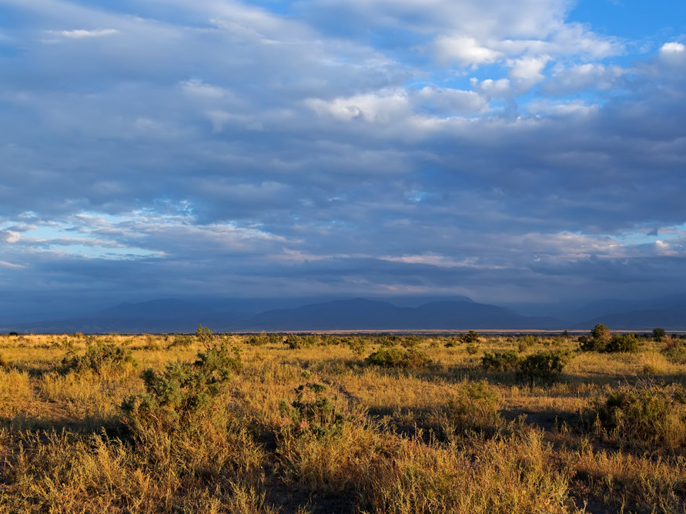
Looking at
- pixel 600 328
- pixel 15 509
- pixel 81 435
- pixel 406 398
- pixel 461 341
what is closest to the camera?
pixel 15 509

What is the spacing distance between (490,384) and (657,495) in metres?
9.50

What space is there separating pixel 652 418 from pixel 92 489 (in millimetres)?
8715

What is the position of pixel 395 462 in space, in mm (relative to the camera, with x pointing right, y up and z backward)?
(675, -2608, -6466)

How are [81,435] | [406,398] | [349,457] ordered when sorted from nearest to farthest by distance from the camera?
[349,457], [81,435], [406,398]

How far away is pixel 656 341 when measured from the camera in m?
38.5

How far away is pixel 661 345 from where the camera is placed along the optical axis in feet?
108

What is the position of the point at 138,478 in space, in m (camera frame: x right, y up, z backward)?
(-2.40, -2.65, -6.31)

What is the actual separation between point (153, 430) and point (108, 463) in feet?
4.00

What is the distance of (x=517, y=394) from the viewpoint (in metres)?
13.3

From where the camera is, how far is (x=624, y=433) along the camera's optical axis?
856 centimetres

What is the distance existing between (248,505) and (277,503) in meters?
0.42

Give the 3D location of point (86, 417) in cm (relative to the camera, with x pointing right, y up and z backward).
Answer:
(-461, -292, -971)

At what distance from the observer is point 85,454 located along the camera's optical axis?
6.84 meters

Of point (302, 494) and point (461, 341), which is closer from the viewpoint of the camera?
point (302, 494)

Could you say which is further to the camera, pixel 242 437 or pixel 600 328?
pixel 600 328

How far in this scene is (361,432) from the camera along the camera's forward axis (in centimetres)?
768

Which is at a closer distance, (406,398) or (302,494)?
(302,494)

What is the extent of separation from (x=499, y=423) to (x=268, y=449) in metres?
4.08

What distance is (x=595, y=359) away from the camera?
23196 millimetres

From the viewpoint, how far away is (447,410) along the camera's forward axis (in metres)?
10.4

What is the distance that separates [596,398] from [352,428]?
584 cm

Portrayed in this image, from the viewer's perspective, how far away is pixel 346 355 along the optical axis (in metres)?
26.0
